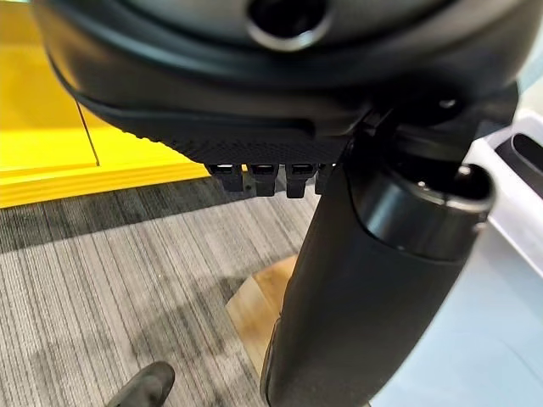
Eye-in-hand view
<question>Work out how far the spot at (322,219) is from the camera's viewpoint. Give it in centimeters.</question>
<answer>8.3 cm</answer>
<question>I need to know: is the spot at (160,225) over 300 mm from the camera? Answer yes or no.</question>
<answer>yes</answer>
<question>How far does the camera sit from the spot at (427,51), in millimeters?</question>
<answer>45 mm</answer>
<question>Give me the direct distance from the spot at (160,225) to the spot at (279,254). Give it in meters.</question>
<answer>0.304 m</answer>
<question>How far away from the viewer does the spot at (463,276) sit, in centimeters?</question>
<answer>20.6 cm</answer>
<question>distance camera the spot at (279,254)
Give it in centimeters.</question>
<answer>68.1 cm</answer>
